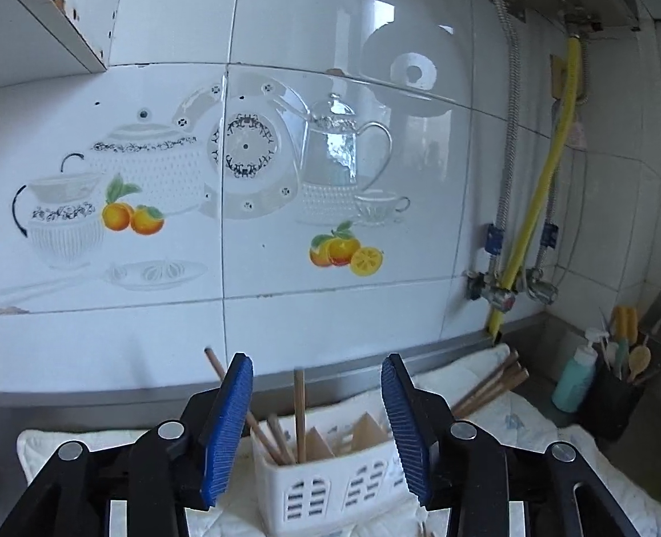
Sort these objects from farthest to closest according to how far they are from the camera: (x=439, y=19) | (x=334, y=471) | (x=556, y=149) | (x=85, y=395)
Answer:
(x=556, y=149) > (x=439, y=19) > (x=85, y=395) > (x=334, y=471)

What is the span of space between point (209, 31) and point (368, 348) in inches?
17.29

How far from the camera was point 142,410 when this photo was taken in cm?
34.5

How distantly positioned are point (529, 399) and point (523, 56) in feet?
2.020

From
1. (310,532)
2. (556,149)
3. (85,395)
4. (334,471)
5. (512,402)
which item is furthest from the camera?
(512,402)

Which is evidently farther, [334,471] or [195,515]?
[195,515]

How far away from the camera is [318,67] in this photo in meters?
0.335

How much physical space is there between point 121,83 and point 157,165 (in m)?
0.095

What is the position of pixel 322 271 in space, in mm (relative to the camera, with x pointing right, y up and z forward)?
(-9, -3, 414)

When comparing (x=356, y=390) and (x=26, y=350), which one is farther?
(x=356, y=390)

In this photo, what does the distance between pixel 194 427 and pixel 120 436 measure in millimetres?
362

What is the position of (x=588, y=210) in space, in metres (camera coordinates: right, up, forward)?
(0.514, 0.117, 0.556)

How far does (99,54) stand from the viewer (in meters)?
0.210

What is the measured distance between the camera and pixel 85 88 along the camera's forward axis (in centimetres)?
24.4

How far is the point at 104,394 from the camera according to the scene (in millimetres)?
335

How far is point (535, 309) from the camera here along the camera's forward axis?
2.112 ft

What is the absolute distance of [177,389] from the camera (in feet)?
1.220

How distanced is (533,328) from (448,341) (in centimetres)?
23.5

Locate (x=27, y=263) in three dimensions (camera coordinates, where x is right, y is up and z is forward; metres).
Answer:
(-0.313, 0.007, 0.264)

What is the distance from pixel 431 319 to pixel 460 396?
0.532ft

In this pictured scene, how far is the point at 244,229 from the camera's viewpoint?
36.0 centimetres

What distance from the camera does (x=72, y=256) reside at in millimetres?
287

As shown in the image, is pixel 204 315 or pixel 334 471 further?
pixel 204 315
